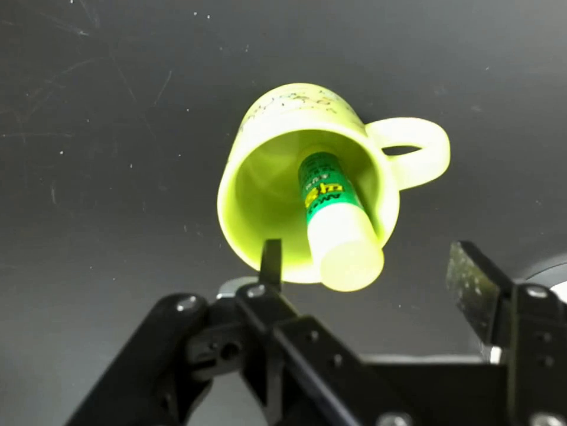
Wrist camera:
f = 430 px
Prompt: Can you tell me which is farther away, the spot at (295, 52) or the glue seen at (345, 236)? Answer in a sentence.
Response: Of the two, the spot at (295, 52) and the glue seen at (345, 236), the farther is the spot at (295, 52).

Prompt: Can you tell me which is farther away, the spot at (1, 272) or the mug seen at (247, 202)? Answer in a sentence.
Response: Of the two, the spot at (1, 272) and the mug seen at (247, 202), the farther is the spot at (1, 272).

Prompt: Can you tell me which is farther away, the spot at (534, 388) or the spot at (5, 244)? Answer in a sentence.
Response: Of the two, the spot at (534, 388) and the spot at (5, 244), the farther is the spot at (5, 244).

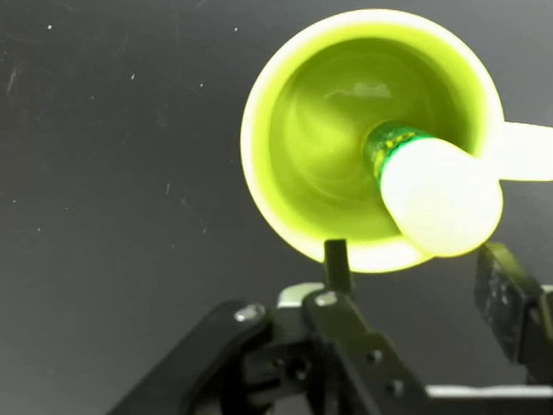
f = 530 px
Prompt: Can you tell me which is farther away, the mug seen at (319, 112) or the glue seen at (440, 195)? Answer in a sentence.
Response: Of the two, the mug seen at (319, 112) and the glue seen at (440, 195), the farther is the mug.

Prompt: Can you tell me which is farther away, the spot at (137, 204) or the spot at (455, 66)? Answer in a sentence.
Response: Of the two, the spot at (137, 204) and the spot at (455, 66), the farther is the spot at (137, 204).

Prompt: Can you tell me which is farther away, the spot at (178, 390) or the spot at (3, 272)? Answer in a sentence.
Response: Of the two, the spot at (178, 390) and the spot at (3, 272), the farther is the spot at (3, 272).

